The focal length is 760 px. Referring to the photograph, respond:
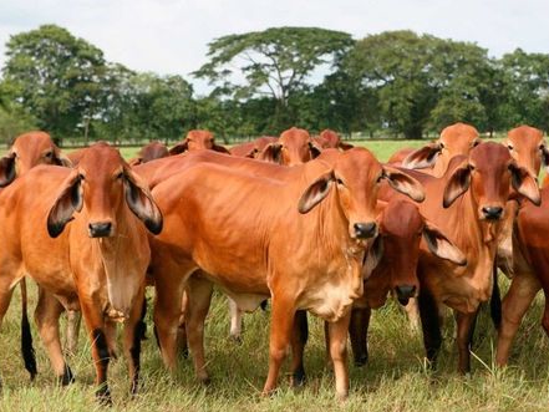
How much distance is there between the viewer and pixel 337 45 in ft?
165

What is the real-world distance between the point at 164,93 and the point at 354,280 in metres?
48.6

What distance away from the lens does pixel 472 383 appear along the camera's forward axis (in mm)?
4383

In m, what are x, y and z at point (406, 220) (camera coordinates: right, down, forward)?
(0.81, 0.09, 4.62)

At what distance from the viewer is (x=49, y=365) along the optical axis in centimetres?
533

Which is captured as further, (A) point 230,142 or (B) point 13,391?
(A) point 230,142

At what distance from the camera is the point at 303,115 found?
49053 mm

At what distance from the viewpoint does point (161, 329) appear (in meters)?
4.99

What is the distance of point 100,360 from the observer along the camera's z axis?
4.38 m

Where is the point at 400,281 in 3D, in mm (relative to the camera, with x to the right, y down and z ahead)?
(754, 456, 4509)

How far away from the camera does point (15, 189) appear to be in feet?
16.8

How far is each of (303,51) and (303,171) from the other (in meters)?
44.4

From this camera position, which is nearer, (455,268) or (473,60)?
(455,268)

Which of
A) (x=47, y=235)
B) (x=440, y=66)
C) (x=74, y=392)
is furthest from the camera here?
(x=440, y=66)

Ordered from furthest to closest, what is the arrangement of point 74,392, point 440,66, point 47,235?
point 440,66 → point 47,235 → point 74,392

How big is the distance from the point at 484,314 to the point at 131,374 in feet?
10.2

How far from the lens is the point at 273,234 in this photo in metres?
4.54

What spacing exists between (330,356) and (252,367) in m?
0.57

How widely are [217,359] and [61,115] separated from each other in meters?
47.1

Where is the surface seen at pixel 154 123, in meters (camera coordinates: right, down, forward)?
(-7.94, -5.47, 51.00)

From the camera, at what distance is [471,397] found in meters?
4.17

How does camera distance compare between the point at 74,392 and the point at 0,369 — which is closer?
the point at 74,392

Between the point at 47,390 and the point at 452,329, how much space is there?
3263 mm
